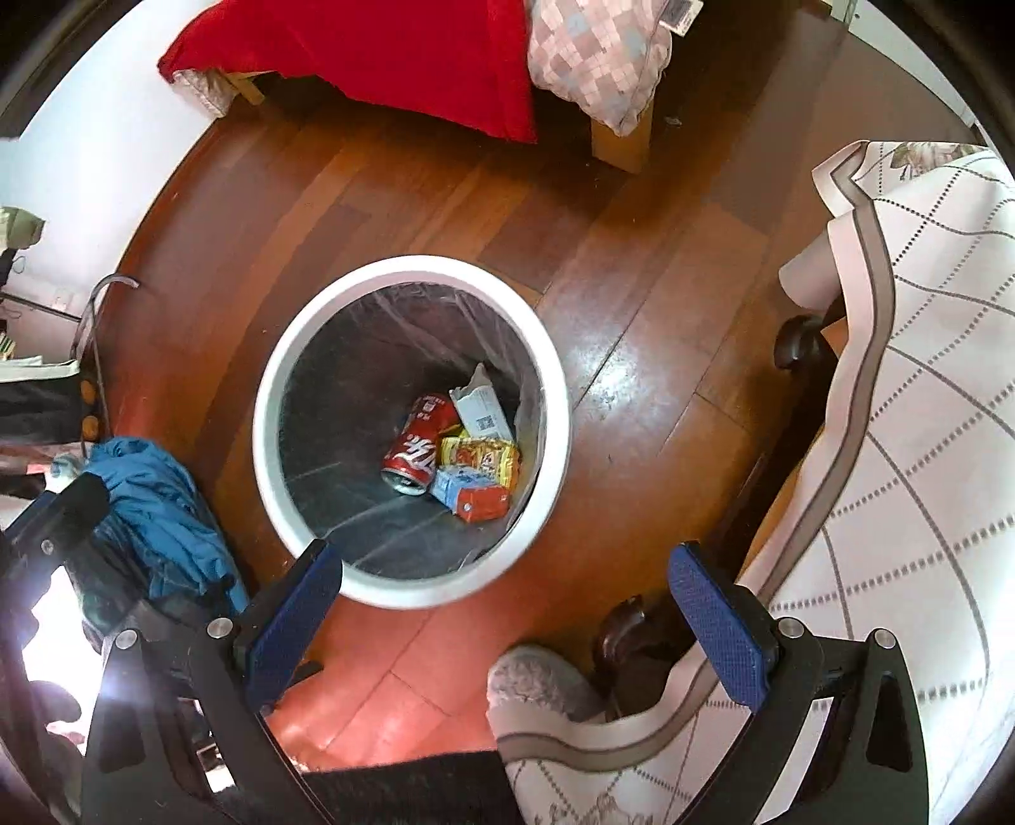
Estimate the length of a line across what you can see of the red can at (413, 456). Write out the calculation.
Physical size: about 12.0 cm
Endpoints: (397, 491), (444, 395)
Size in pixels = sqrt((444 - 397)^2 + (491 - 395)^2) = 107 px
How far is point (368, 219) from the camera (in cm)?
59.4
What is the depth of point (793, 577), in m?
0.161
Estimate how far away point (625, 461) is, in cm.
47.6
